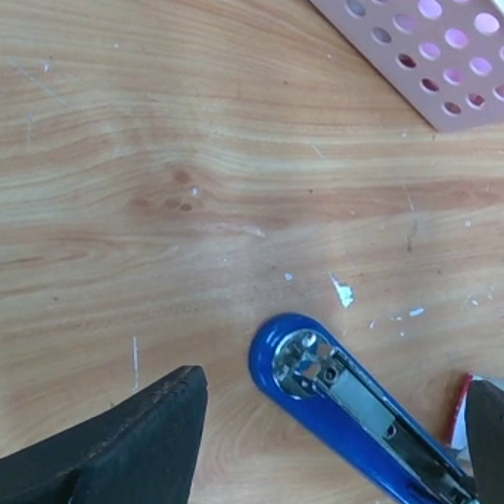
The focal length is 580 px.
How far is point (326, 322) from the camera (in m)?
0.254
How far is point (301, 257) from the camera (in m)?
0.245
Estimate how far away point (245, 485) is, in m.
0.238
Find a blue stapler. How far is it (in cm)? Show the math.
Pixel: (299, 363)
Edge pixels: (351, 463), (401, 407)
Size in the image = √((401 − 351)² + (463 − 407)²) = 75 px
Physical size ≈ 3.3 cm
Depth = focal length × physical size / size in the image = 580 × 3.3 / 75 = 25.5 cm
